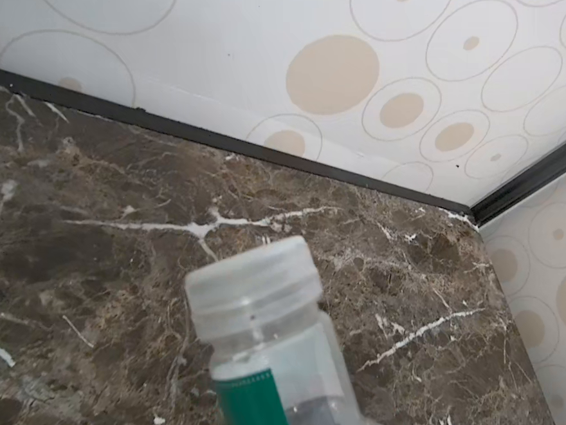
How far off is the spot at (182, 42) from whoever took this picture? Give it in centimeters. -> Close to 42.0 centimeters.
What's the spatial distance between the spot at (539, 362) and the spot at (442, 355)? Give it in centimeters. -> My estimate is 28.6 centimeters.
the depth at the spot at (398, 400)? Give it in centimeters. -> Depth: 42.5 centimeters.
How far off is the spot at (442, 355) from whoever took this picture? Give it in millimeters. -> Roughly 492 millimeters from the viewpoint.
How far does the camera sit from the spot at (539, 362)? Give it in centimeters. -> 64.5 centimeters from the camera.
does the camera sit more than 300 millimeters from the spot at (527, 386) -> Yes.
